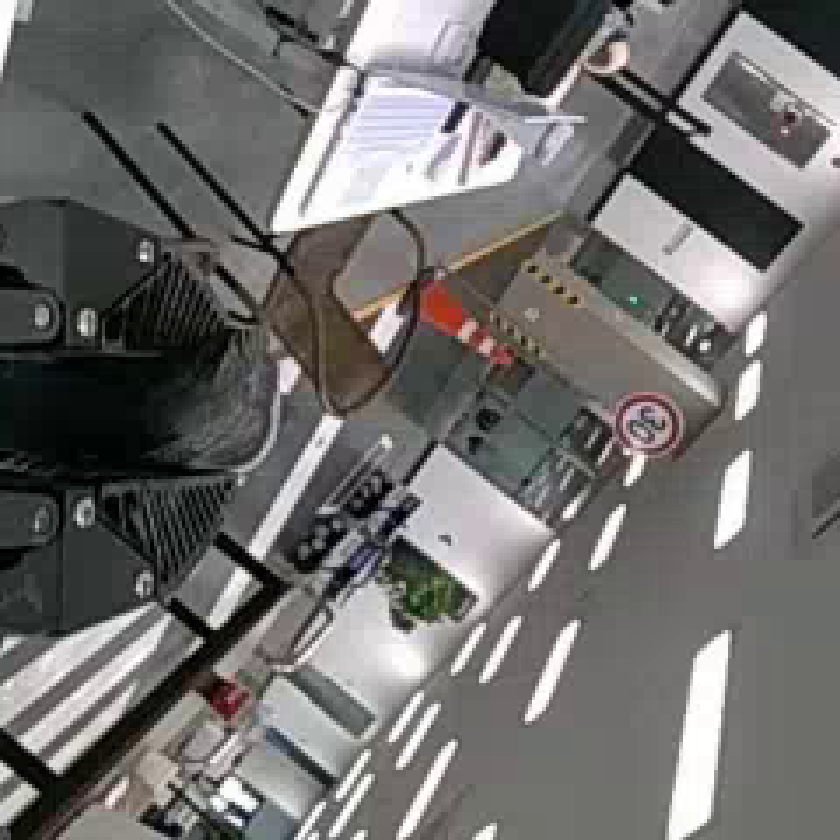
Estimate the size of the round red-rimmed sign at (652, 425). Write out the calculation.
Actual span ≈ 43.1 cm
Edge pixels: (617, 425), (684, 425)
Span in the image = 684 - 617 = 67 px
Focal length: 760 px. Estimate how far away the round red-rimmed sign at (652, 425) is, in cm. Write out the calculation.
Distance from the camera = focal length · actual span / span in the image = 760 · 43.1 / 67 = 488.9 cm
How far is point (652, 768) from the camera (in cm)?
378.1
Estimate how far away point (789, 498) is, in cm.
464.8
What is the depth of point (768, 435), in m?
5.90
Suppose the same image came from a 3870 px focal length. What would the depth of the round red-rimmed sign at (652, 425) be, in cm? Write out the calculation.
Distance from the camera = focal length · actual span / span in the image = 3870 · 43.1 / 67 = 2489.5 cm
